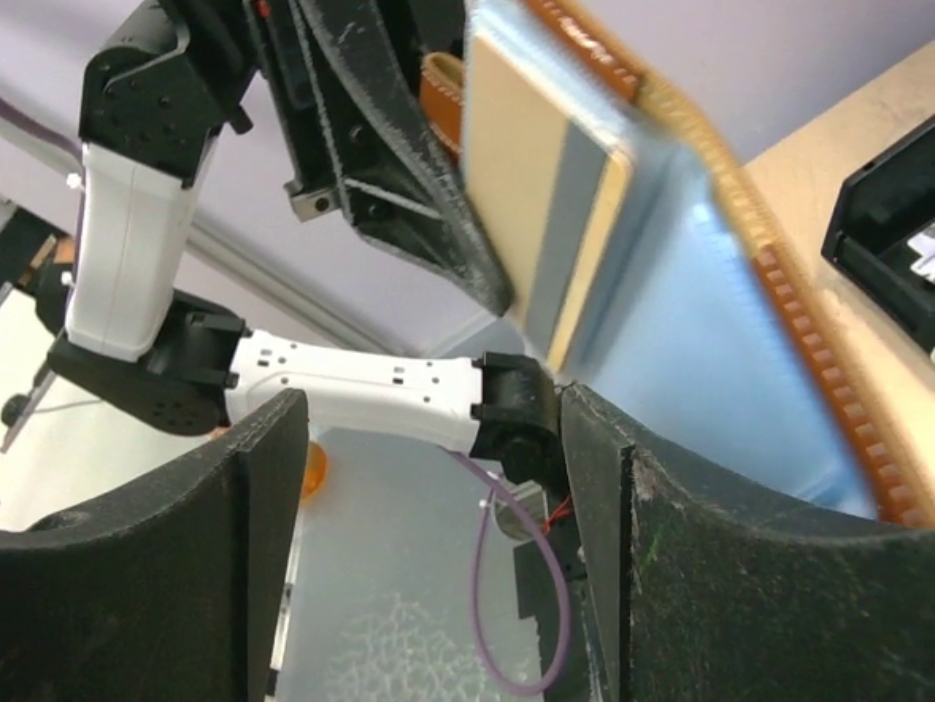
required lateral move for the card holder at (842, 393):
right
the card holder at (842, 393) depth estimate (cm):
10.5
